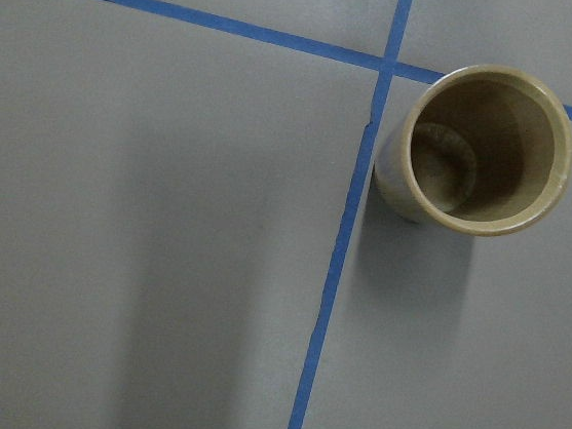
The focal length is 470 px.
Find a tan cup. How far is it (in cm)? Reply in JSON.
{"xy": [478, 162], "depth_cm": 34.2}
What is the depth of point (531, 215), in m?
0.23
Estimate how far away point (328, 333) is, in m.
0.36
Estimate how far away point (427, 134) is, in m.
0.35
